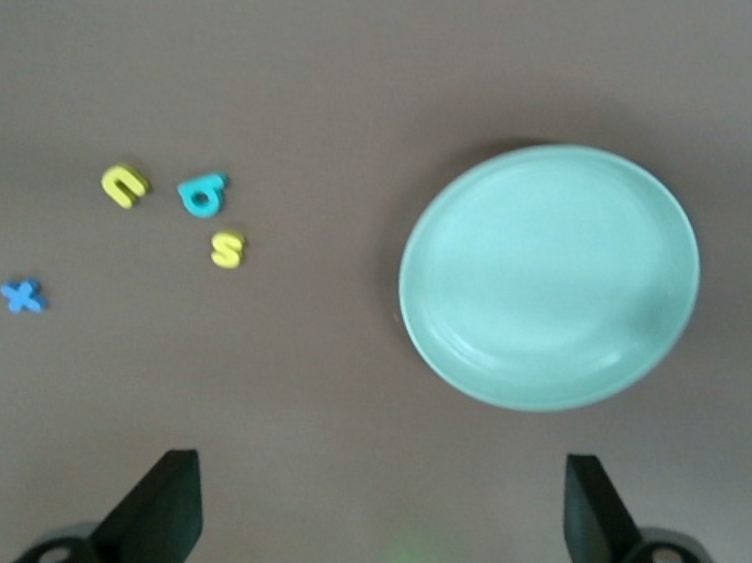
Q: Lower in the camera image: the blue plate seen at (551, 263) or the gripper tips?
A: the gripper tips
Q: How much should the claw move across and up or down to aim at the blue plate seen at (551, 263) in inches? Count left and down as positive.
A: (-3.8, -0.6)
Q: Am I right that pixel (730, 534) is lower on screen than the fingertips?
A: yes
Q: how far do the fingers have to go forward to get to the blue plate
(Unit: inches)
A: 10.4
